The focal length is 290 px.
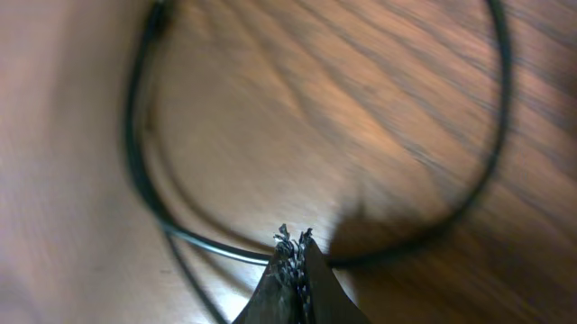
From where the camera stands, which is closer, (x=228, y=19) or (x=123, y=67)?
(x=228, y=19)

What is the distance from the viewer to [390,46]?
0.399 ft

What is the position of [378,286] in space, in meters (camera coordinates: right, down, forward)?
(0.033, 0.045, 0.104)

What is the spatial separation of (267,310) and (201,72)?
136 millimetres

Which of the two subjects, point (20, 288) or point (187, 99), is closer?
point (187, 99)

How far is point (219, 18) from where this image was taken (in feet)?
0.540

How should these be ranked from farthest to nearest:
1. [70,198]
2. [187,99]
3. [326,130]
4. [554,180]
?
[70,198] → [187,99] → [326,130] → [554,180]

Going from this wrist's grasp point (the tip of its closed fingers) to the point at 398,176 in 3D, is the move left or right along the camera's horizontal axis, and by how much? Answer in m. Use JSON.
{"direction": "right", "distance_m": 0.043}

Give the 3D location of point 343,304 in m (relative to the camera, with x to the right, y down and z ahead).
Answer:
(0.012, 0.030, 0.061)

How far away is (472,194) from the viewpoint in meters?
0.099

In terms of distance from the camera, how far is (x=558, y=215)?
89 millimetres

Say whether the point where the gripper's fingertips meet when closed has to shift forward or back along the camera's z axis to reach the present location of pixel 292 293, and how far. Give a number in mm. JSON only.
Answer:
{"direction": "back", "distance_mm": 28}

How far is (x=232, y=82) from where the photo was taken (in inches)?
5.95

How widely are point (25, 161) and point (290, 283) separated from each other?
240mm

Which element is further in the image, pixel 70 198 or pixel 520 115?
pixel 70 198

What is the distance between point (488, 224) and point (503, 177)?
0.017m

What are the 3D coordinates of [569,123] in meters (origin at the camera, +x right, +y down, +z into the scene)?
(0.091, -0.012, 0.093)

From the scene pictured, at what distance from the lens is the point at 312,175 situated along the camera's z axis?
4.85 inches

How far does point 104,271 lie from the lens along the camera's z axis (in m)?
0.159

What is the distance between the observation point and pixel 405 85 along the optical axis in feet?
0.380

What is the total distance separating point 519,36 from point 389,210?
0.078 meters

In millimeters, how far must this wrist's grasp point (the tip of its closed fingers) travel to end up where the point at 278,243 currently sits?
22

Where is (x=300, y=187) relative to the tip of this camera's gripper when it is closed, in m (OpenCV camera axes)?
(0.006, -0.023, 0.029)

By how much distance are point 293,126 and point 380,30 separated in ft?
0.183

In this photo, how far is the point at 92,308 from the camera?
0.156 metres

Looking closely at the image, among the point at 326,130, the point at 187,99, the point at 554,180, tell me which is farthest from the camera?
the point at 187,99

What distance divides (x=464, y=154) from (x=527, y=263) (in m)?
0.038
